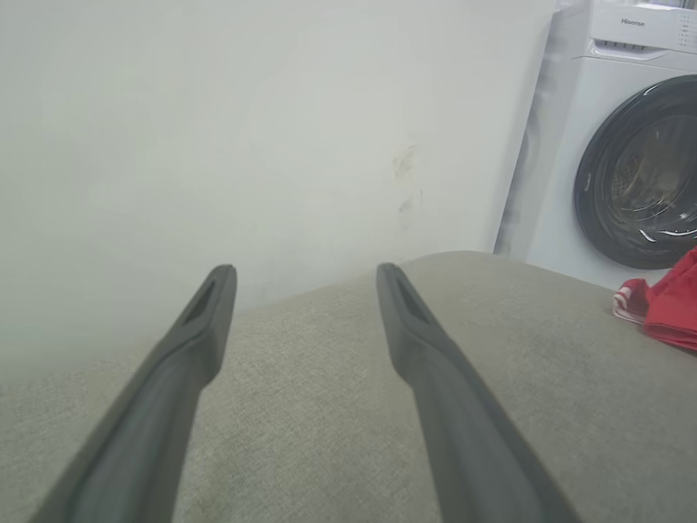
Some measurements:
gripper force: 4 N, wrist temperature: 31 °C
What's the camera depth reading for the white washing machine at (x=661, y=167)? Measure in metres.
The camera is 0.937 m from the white washing machine at (x=661, y=167).
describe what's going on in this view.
two grey gripper fingers reach out over a greyish, mostly empty surface in front of a pale wall. on the right there's a white front-loading washing machine with a dark round door, and some red fabric lies near it.
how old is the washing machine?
i can't tell its age from a photo.
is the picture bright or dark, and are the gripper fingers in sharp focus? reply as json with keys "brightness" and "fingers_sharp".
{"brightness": "bright", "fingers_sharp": false}
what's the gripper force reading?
4 N
